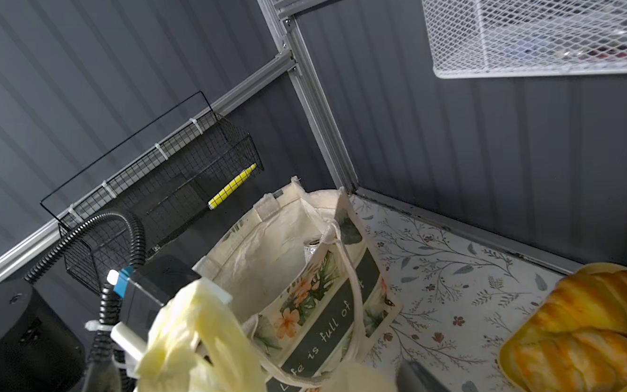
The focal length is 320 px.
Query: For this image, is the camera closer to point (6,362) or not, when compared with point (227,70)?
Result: Yes.
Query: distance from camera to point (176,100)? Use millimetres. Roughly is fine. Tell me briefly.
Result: Point (176,100) lies at roughly 617 mm from the camera.
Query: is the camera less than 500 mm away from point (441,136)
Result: No.
